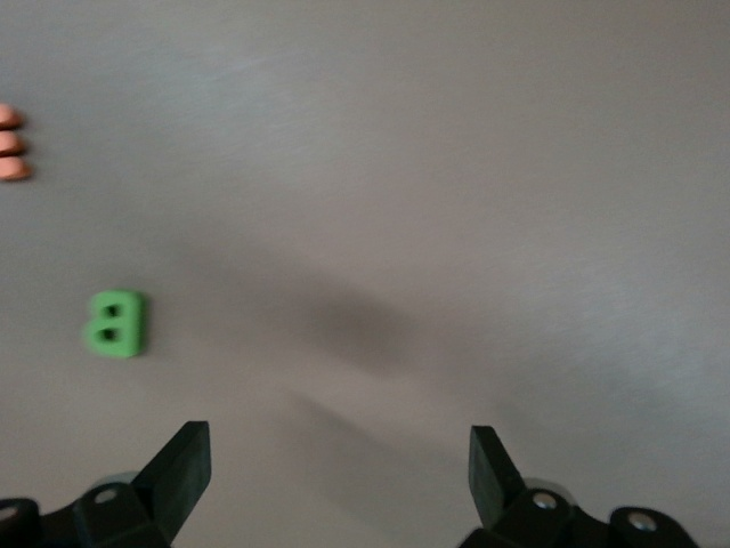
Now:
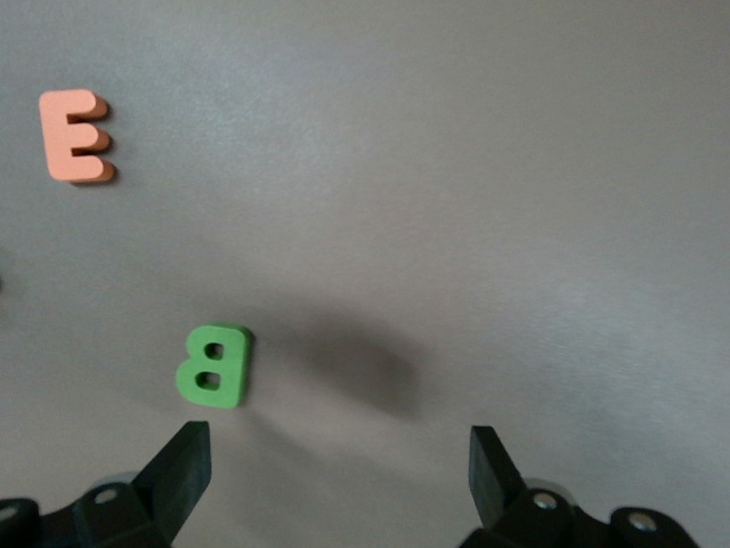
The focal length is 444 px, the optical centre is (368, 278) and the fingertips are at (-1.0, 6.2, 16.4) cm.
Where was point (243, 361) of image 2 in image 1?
[138, 319]
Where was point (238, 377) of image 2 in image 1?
[136, 333]
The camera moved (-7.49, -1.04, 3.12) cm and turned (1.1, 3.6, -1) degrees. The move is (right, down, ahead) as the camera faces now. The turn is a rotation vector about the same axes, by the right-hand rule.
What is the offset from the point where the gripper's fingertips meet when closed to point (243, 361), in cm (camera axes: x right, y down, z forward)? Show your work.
Same point in image 1: (138, 319)
Lens distortion: small
Without the rotation = (138, 319) rotated by (-1.1, -3.6, 1) degrees = (100, 325)
Shift in x = 100 - 243 = -143 px
Pixels from centre = 100 - 368 = -268 px
Depth = (focal length · move right - pixels from centre · move ahead) / shift = (444 · (-7.49) - (-268) · 3.12) / (-143) = (-3325.56 - (-836.16)) / (-143) = -2489.4 / (-143) = 17.4 cm
Right of the camera = (x - centre x) · depth / focal length = (243 - 368) · 17.4 / 444 = -4.9 cm
Down from the camera = (y - centre y) · depth / focal length = (361 - 278) · 17.4 / 444 = 3.3 cm
Offset = (right, down, depth) - fingertips = (-4.9, 3.3, 17.4) - (-1.0, 6.2, 16.4) = (-3.9, -2.9, 1.0) cm
If I closed now, would that point be between the fingertips? no
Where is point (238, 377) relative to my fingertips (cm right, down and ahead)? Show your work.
Same point in image 1: (136, 333)
Lens distortion: small
Without the rotation = (136, 333) rotated by (-1.1, -3.6, 1) degrees = (98, 339)
Shift in x = 98 - 238 = -140 px
Pixels from centre = 98 - 368 = -270 px
Depth = (focal length · move right - pixels from centre · move ahead) / shift = (444 · (-7.49) - (-270) · 3.12) / (-140) = (-3325.56 - (-842.4)) / (-140) = -2483.16 / (-140) = 17.7 cm
Right of the camera = (x - centre x) · depth / focal length = (238 - 368) · 17.7 / 444 = -5.2 cm
Down from the camera = (y - centre y) · depth / focal length = (377 - 278) · 17.7 / 444 = 3.9 cm
Offset = (right, down, depth) - fingertips = (-5.2, 3.9, 17.7) - (-1.0, 6.2, 16.4) = (-4.2, -2.3, 1.3) cm
If I closed now, would that point be between the fingertips? no
